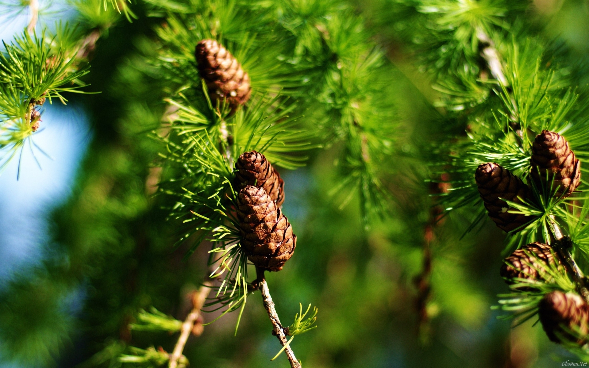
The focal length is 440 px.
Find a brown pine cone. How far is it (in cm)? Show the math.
Pixel: (264, 229)
Opposite edges: (247, 185), (279, 270)
Apparent size = √((279 − 247)² + (270 − 185)²) = 91 px
Physical size ≈ 3.1 cm
Distance from the camera = focal length × physical size / apparent size = 440 × 3.1 / 91 = 15.0 cm
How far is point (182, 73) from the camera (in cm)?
20.0
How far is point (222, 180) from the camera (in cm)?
16.9
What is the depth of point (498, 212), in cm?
16.0
